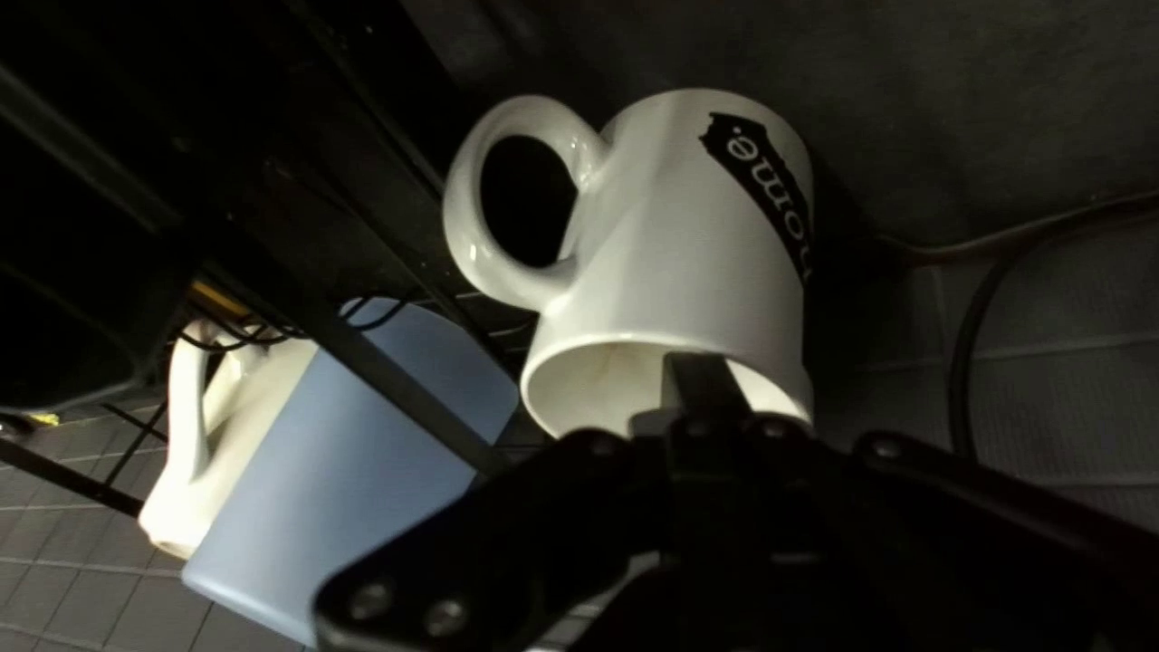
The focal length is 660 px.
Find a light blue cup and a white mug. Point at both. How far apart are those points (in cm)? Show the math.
Light blue cup: pixel (348, 476), depth ~ 24.4 cm
White mug: pixel (677, 274), depth ~ 17.4 cm
Difference in the image plane ~ 13.1 cm
Depth difference = 24.4 - 17.4 = 7.0 cm
Straight-line distance = sqrt(difference in the image plane**2 + depth difference**2) = sqrt(13.1**2 + 7.0**2) = 14.9 cm
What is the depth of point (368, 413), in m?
0.259
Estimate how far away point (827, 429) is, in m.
0.253
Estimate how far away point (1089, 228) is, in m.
0.233
